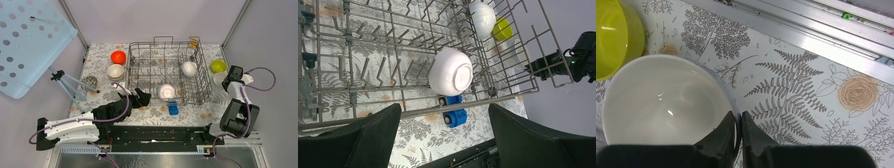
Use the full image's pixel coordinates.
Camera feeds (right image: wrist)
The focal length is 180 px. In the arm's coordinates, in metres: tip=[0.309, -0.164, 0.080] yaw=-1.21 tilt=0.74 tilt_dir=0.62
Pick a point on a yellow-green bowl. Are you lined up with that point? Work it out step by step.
Yellow-green bowl: at (598, 34)
Going straight down, the gripper lands at: (752, 98)
Offset right in the image ≈ -0.214 m
Offset up in the image ≈ 0.084 m
Image right, in the arm's axes = (cos(yaw), sin(yaw)) = (cos(-1.21), sin(-1.21)) = (0.353, -0.936)
Image up, in the arm's axes = (-sin(yaw), cos(yaw)) = (0.936, 0.353)
Move = offset right × image right + offset up × image up = -0.214 × (0.353, -0.936) + 0.084 × (0.936, 0.353) = (0.003, 0.230) m
New position = tip + move = (0.309, -0.164) + (0.003, 0.230) = (0.312, 0.066) m
Distance to move = √(0.003² + 0.230²) = 0.230 m
Lined up (within 0.02 m)? 0.230 ≥ 0.02, so no
